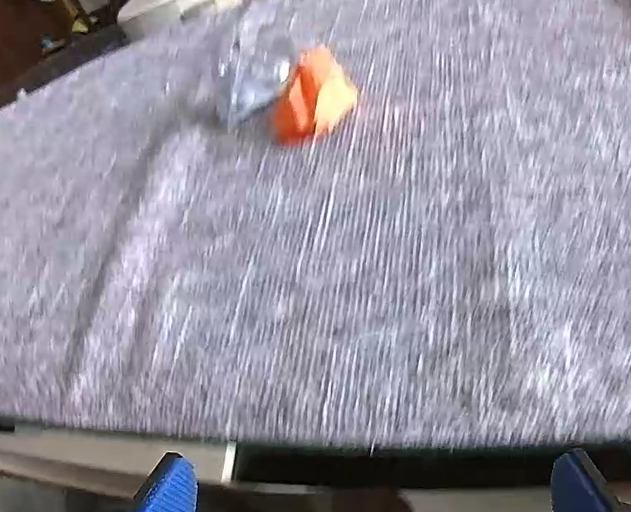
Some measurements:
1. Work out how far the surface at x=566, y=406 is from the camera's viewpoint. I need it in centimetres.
Roughly 14 cm from the viewpoint.
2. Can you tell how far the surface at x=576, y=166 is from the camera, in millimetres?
Roughly 195 mm.
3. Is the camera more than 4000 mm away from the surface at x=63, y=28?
no
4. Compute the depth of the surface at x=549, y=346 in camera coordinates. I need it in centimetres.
Somewhere near 15 cm.
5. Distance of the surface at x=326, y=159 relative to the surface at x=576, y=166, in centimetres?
approx 12 cm
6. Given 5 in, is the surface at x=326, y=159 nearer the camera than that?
no
